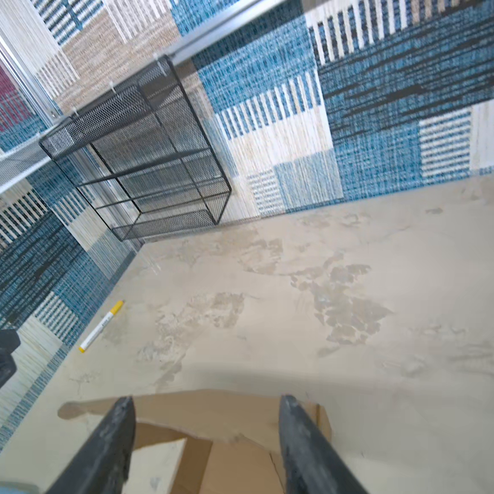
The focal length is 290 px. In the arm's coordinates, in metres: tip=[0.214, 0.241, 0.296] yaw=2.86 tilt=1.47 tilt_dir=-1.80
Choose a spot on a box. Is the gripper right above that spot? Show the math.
Box: at (230, 475)
Spot straight below the gripper: below the picture
Error right in the picture ≈ -0.107 m
Error up in the picture ≈ 0.103 m
Picture right, in the arm's axes = (cos(yaw), sin(yaw)) = (cos(2.86), sin(2.86)) = (-0.961, 0.278)
Picture up, in the arm's axes = (-sin(yaw), cos(yaw)) = (-0.278, -0.961)
Move = error right * picture right + error up * picture up = -0.107 * (-0.961, 0.278) + 0.103 * (-0.278, -0.961) = (0.074, -0.129) m
Target = tip + move = (0.214, 0.241) + (0.074, -0.129) = (0.288, 0.112) m
Distance to move = sqrt(0.074^2 + (-0.129)^2) = 0.149 m
Lined up (within 0.02 m)? 0.149 >= 0.02, so no
